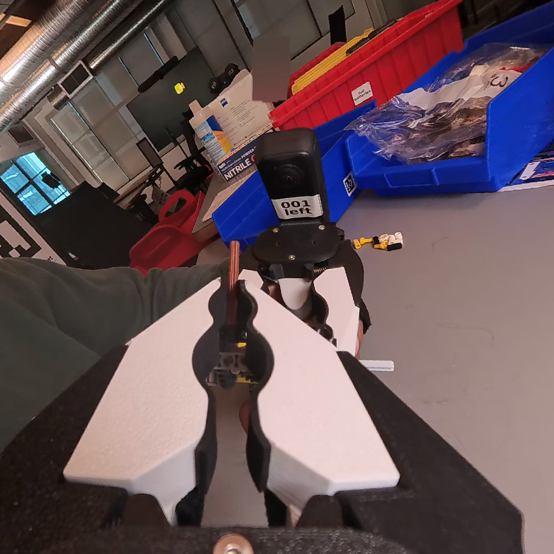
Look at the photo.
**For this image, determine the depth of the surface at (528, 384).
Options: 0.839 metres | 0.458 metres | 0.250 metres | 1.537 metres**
0.250 metres

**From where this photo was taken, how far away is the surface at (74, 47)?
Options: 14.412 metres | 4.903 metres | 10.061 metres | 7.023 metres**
4.903 metres

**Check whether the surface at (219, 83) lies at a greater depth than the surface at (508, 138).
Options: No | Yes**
Yes

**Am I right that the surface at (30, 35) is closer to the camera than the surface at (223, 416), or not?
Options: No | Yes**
No

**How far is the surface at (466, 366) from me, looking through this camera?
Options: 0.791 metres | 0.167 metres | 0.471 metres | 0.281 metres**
0.281 metres

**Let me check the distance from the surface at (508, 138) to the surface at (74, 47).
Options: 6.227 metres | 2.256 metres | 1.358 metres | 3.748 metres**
6.227 metres

